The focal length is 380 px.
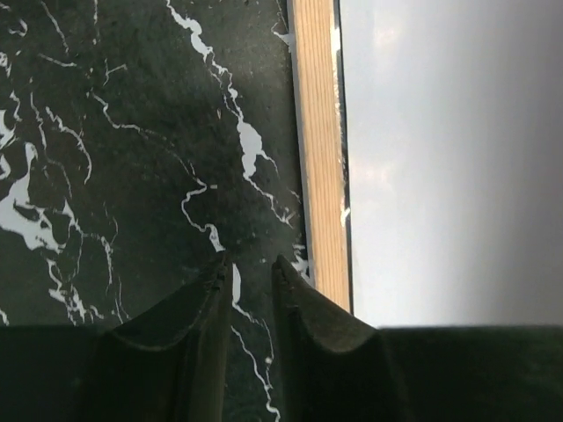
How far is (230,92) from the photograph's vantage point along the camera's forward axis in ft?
0.60

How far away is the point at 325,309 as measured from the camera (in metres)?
0.09

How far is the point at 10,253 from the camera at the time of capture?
19.5 cm

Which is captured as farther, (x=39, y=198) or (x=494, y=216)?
(x=494, y=216)

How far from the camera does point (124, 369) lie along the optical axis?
0.141ft

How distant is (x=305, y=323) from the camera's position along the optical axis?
0.08m

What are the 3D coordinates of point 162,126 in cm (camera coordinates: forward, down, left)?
(18.5, -4.2, 5.9)

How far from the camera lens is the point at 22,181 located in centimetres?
18.6

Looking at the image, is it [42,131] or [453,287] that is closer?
[42,131]

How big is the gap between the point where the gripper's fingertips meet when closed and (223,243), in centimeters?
5.9

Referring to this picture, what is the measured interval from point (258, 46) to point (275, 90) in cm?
2.2

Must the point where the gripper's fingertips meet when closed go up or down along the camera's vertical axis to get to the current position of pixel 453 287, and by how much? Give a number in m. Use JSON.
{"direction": "down", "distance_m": 0.026}

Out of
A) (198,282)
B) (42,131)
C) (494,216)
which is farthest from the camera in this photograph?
(494,216)

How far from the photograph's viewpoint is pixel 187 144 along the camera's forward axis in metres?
0.19

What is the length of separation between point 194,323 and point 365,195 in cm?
14.1

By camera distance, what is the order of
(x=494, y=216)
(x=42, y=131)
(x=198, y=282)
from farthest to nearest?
(x=494, y=216) → (x=42, y=131) → (x=198, y=282)

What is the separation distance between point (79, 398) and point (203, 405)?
6.1cm

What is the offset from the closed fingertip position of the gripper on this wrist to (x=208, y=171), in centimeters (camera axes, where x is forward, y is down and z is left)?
(4.4, -3.9, 2.5)

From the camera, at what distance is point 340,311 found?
0.09m

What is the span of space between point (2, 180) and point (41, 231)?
0.105 feet

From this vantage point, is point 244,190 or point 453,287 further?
point 453,287

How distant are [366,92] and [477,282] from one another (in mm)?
129

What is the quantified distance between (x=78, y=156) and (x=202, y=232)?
0.241 feet

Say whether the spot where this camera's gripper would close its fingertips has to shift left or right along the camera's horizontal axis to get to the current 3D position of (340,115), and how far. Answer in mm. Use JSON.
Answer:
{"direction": "right", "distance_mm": 41}

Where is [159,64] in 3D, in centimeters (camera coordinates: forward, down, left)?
(17.7, -6.9, 5.8)

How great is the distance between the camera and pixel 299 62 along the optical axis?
17.5 cm

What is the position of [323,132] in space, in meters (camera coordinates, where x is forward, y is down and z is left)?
(0.183, -0.037, -0.020)
